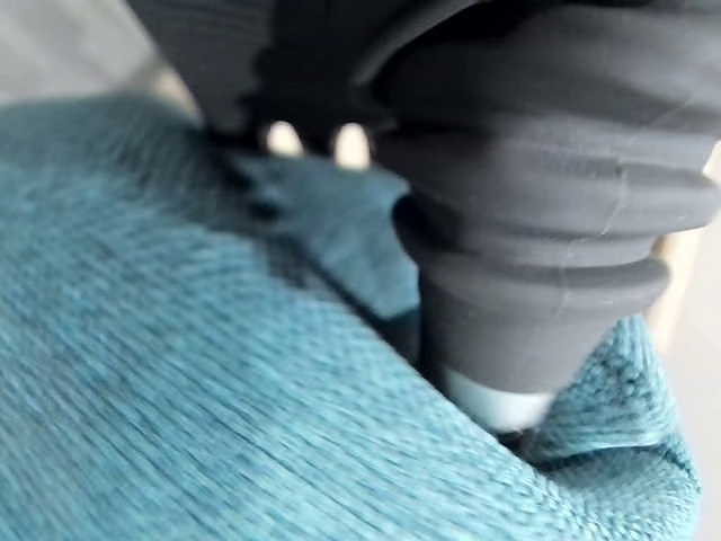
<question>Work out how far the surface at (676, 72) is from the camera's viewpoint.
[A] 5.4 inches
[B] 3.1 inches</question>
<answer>B</answer>
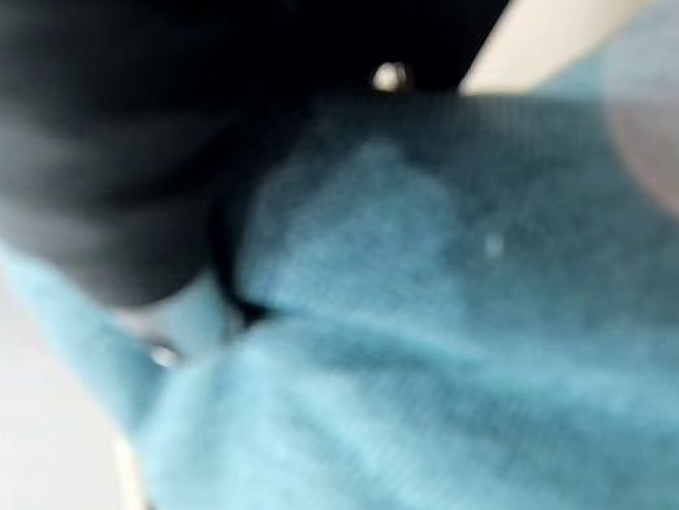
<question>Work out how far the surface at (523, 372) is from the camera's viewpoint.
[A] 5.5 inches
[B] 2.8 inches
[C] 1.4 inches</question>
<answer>B</answer>
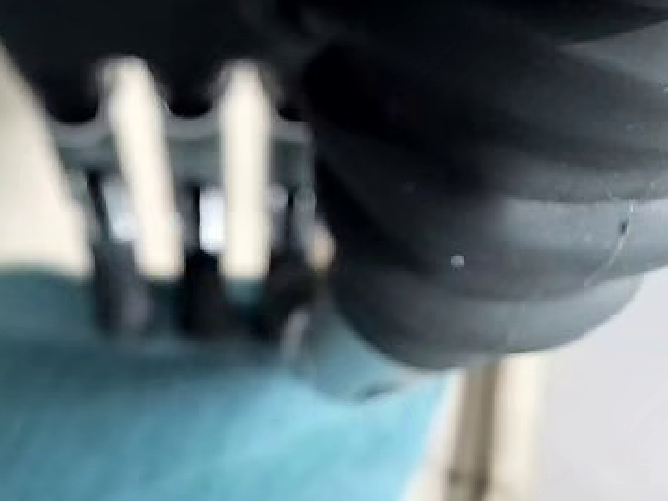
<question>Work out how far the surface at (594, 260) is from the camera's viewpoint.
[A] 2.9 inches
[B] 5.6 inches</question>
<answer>A</answer>
